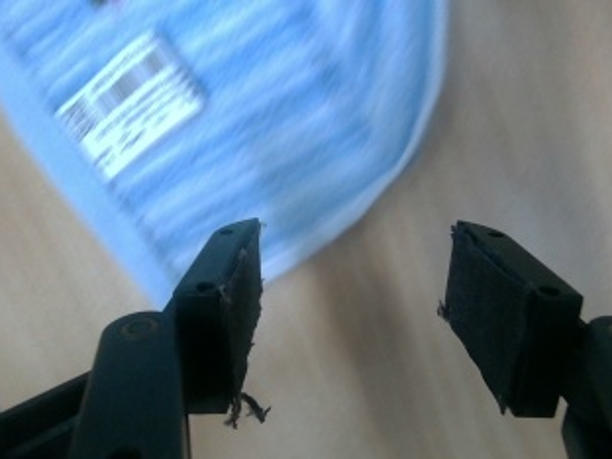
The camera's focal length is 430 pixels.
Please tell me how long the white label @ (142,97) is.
About 1.6 inches.
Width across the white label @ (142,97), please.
I'd estimate 1.1 inches.
